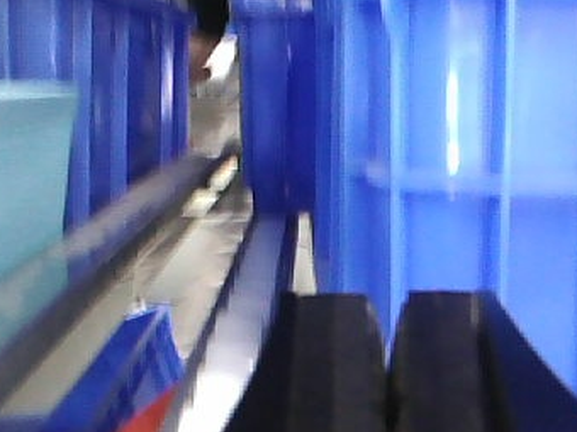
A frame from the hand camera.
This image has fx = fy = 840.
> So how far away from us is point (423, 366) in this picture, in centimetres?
Around 9.9 centimetres
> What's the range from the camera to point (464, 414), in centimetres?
Around 9.1 centimetres
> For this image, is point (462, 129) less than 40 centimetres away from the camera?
Yes
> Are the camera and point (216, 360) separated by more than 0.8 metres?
No
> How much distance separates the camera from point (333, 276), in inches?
Around 11.4 inches
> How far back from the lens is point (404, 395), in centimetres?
Around 9.4 centimetres
